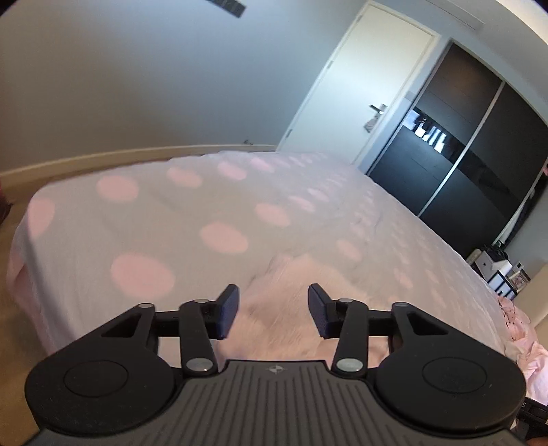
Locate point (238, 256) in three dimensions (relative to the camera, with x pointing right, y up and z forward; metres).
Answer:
(-0.050, -0.035, 0.348)

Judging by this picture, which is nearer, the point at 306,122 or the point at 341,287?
the point at 341,287

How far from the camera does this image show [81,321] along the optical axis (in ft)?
0.547

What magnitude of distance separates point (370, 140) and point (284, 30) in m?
1.345

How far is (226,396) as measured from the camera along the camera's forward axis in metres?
0.049

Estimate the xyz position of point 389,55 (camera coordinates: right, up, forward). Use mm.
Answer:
(1136, 1732, 1943)

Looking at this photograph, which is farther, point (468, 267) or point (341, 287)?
point (468, 267)

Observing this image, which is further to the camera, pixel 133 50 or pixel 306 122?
pixel 306 122

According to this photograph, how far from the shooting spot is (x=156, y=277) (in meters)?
0.250

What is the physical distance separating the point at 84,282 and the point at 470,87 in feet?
9.593

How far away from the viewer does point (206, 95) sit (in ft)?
4.692

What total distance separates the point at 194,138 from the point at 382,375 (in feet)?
5.974

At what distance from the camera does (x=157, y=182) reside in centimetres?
38.3

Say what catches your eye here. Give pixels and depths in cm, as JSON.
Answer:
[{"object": "white door", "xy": [359, 85], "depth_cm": 218.1}, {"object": "fluffy pale pink garment", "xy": [302, 274], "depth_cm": 38.2}]

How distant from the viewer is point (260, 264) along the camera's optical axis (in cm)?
35.5

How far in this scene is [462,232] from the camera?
2.045 meters

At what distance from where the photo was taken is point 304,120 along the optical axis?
2.560 meters

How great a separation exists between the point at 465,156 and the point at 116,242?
2.660m
